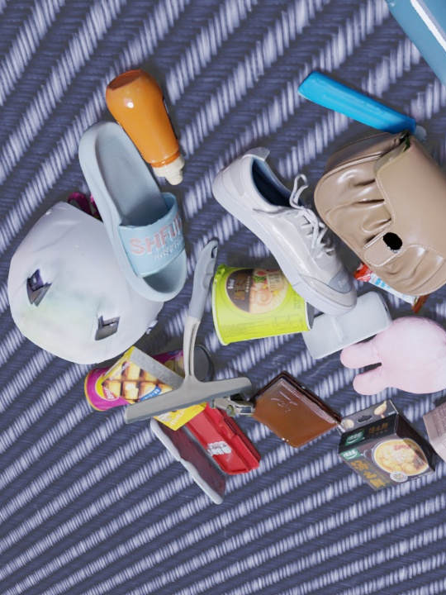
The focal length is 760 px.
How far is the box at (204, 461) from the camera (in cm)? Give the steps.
Edge pixels: (153, 419), (223, 501)
Actual size parallel to the image plane ≈ 17.5 cm
Size in the image = √((223 − 153)² + (501 − 419)²) = 108 px
Depth = focal length × actual size / size in the image = 760 × 17.5 / 108 = 123.1 cm
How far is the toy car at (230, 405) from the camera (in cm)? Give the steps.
Edge pixels: (211, 406), (253, 403)
Actual size parallel to the image plane ≈ 6.5 cm
Size in the image = √((253 − 211)² + (406 − 403)²) = 42 px
Depth = focal length × actual size / size in the image = 760 × 6.5 / 42 = 117.6 cm
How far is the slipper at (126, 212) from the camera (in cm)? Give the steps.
Edge pixels: (101, 121), (172, 299)
Actual size parallel to the image plane ≈ 24.7 cm
Size in the image = √((172 − 101)² + (299 − 121)²) = 192 px
Depth = focal length × actual size / size in the image = 760 × 24.7 / 192 = 97.8 cm
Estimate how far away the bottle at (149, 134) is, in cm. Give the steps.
Edge pixels: (119, 75), (182, 180)
Actual size parallel to the image plane ≈ 15.2 cm
Size in the image = √((182 − 119)² + (180 − 75)²) = 122 px
Depth = focal length × actual size / size in the image = 760 × 15.2 / 122 = 94.7 cm
